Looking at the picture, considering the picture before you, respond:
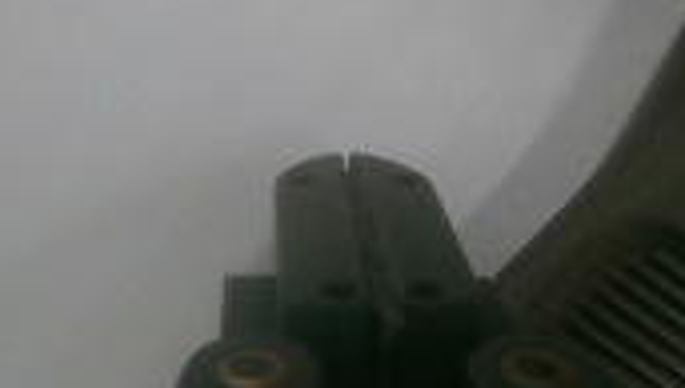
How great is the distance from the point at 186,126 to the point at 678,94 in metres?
0.066

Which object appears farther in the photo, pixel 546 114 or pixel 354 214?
pixel 546 114

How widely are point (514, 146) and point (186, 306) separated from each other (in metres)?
0.050

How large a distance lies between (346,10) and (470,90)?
0.81 inches

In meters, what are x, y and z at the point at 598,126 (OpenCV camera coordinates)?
(0.036, -0.010, 0.126)

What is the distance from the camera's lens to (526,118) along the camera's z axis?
0.124 m

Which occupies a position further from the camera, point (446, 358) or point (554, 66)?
point (554, 66)

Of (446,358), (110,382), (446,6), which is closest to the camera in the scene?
(446,358)

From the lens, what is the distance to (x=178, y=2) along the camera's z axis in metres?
0.118

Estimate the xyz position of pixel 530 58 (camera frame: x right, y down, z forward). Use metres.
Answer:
(0.027, -0.019, 0.126)

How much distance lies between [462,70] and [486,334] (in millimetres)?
56

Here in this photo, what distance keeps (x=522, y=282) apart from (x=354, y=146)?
3.4 centimetres

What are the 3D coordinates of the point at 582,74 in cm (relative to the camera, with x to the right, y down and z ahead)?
(3.4, -1.7, 12.7)

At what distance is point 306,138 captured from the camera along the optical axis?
0.117 metres

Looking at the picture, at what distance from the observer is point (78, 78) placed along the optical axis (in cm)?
11.3

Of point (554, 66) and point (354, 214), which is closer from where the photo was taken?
point (354, 214)

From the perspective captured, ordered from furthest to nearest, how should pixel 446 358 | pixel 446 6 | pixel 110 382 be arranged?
pixel 446 6, pixel 110 382, pixel 446 358

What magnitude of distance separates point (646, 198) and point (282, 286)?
44 millimetres

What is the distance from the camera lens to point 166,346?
0.352 feet

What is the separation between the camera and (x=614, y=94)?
128 millimetres

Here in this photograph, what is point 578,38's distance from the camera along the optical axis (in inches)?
5.07

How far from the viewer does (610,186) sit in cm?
11.0

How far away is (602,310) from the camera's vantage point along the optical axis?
0.306 ft
